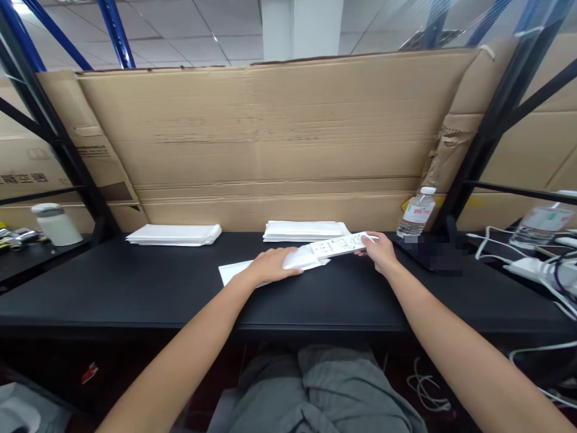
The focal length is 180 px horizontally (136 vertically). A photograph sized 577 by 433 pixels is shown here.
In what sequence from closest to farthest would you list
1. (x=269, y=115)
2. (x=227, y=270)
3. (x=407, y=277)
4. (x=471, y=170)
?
1. (x=407, y=277)
2. (x=227, y=270)
3. (x=269, y=115)
4. (x=471, y=170)

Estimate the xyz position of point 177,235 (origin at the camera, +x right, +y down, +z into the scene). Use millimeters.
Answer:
(-343, 76, 548)

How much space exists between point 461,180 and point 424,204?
0.502ft

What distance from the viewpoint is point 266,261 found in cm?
39.7

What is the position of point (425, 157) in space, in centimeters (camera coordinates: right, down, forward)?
(40.2, -23.0, 56.7)

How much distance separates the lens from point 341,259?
47.5 centimetres

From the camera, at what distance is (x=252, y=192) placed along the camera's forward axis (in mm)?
595

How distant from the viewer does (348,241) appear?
1.633ft

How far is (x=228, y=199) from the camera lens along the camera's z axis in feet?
1.983

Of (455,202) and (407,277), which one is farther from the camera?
(455,202)

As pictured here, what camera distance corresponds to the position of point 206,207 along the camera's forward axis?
61.6 cm

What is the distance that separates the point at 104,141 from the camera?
1.548 feet

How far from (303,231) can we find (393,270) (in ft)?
0.846

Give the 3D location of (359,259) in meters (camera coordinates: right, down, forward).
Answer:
(0.174, 0.139, 0.475)

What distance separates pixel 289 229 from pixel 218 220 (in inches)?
10.34

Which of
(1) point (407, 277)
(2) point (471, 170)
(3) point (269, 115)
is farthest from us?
(2) point (471, 170)

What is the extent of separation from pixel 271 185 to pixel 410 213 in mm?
436

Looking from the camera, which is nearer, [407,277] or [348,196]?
[407,277]

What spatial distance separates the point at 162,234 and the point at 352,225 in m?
0.619

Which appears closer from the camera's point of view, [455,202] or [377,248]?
[377,248]

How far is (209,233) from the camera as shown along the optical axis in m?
0.570

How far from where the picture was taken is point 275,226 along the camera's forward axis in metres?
0.577

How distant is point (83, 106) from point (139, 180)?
25.3 centimetres
